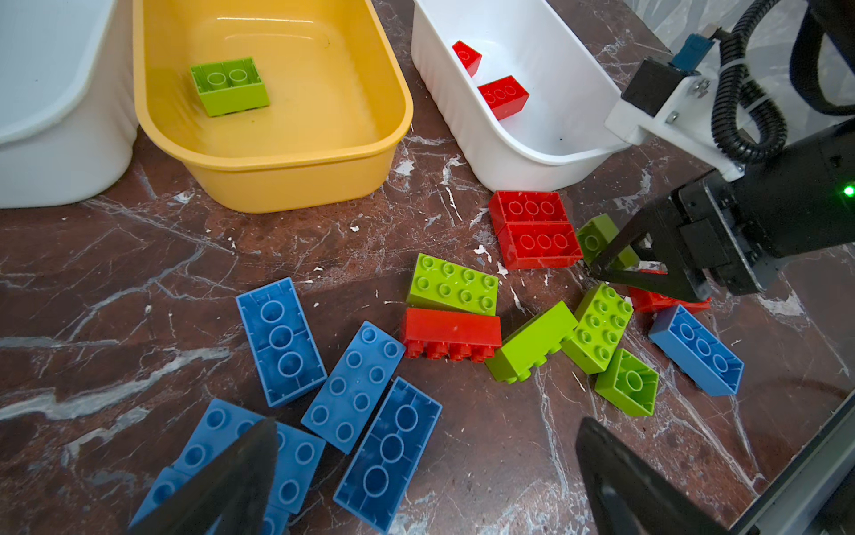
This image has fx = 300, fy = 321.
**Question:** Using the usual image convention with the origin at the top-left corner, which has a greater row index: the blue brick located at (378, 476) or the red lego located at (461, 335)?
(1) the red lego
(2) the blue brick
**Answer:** 2

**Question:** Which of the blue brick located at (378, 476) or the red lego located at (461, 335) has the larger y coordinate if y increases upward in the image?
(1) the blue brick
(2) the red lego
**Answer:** 2

